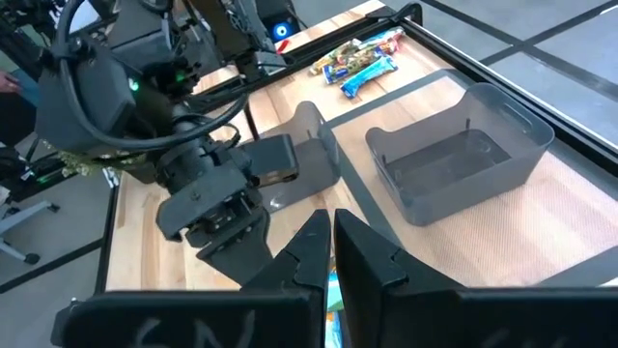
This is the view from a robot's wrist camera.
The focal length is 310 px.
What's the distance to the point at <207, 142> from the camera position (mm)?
About 264 mm.

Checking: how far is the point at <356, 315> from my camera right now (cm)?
About 8.0 cm.

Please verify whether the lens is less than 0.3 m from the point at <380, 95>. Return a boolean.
False

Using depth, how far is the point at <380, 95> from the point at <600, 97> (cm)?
About 151.6 cm.

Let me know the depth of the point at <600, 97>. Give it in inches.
About 58.0 in.

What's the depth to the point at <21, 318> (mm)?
About 1583 mm.

